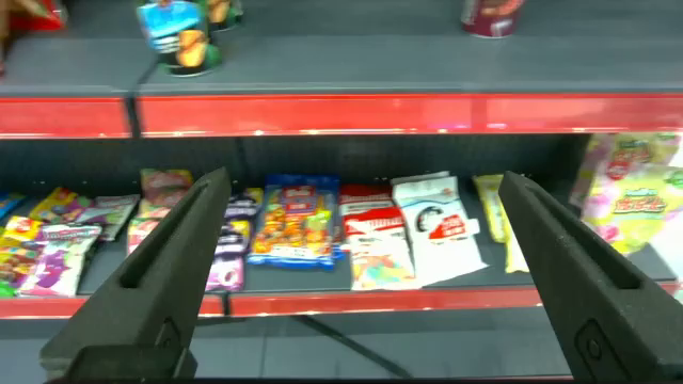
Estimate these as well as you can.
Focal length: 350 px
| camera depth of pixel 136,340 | 0.067 metres. |
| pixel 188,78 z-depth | 0.364 metres. |
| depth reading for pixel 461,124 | 0.359 metres. |
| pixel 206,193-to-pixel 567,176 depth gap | 0.730 metres. |
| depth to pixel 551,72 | 0.380 metres. |
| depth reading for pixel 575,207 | 0.788 metres. |
